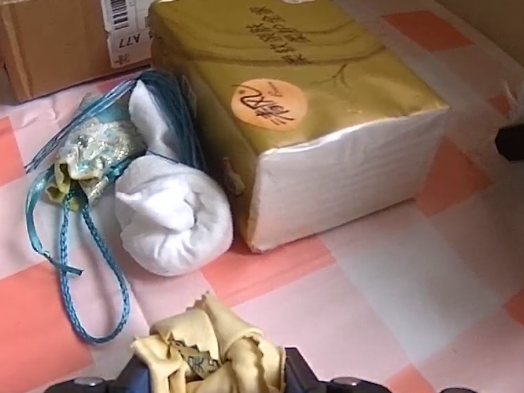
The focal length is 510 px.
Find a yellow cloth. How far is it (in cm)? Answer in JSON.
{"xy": [215, 365], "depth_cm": 13.4}
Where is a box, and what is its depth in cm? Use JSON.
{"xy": [59, 40], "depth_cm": 26.2}
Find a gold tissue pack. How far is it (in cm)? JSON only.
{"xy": [319, 130], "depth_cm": 18.7}
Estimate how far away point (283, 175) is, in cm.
18.9
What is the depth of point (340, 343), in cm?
19.8
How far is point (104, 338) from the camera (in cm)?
19.5
